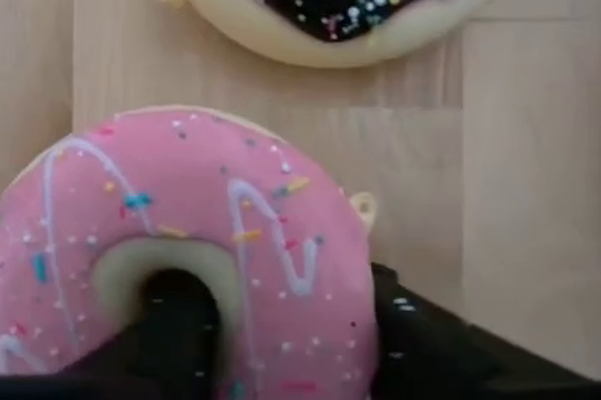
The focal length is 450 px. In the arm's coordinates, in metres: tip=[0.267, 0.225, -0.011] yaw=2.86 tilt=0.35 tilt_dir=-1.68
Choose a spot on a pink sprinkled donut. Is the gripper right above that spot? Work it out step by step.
Pink sprinkled donut: at (181, 232)
Where the gripper would land: (282, 282)
Gap right in the image ≈ -0.018 m
Gap up in the image ≈ 0.015 m
Image right, in the arm's axes = (cos(yaw), sin(yaw)) = (cos(2.86), sin(2.86)) = (-0.961, 0.278)
Image up, in the arm's axes = (-sin(yaw), cos(yaw)) = (-0.278, -0.961)
Move = gap right × image right + gap up × image up = -0.018 × (-0.961, 0.278) + 0.015 × (-0.278, -0.961) = (0.013, -0.019) m
Target = tip + move = (0.267, 0.225) + (0.013, -0.019) = (0.280, 0.206) m
Distance to move = √(0.013² + (-0.019)²) = 0.023 m
Lined up (within 0.02 m)? 0.023 ≥ 0.02, so no
